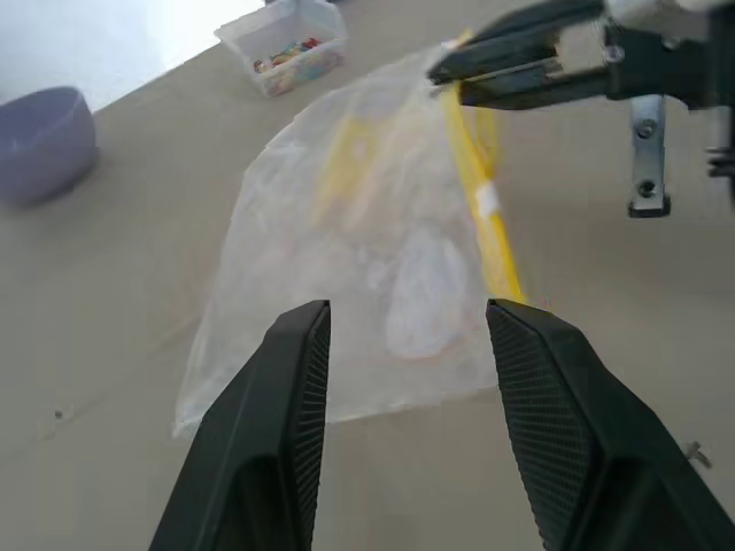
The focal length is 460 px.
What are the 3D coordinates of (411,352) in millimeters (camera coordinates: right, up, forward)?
(19, -33, 194)

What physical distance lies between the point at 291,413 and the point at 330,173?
0.230 m

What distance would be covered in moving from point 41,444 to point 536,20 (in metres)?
0.285

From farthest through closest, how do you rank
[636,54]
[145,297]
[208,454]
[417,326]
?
[145,297], [417,326], [636,54], [208,454]

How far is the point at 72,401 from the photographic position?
9.00 inches

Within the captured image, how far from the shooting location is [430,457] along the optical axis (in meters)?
0.168

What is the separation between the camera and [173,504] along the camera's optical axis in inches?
2.23

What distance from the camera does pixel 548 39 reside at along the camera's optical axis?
166 mm

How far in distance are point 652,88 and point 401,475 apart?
166 mm

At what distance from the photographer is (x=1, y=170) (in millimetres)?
346

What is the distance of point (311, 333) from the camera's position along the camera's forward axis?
0.079 meters

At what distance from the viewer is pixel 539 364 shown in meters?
0.073

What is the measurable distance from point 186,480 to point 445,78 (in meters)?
0.181

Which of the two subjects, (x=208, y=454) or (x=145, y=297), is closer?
(x=208, y=454)

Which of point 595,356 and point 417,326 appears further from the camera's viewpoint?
point 417,326

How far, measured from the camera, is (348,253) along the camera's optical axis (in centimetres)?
24.1

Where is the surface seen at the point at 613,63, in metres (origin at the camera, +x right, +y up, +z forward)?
(0.088, 0.076, 0.160)

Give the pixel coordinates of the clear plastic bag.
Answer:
(368,231)
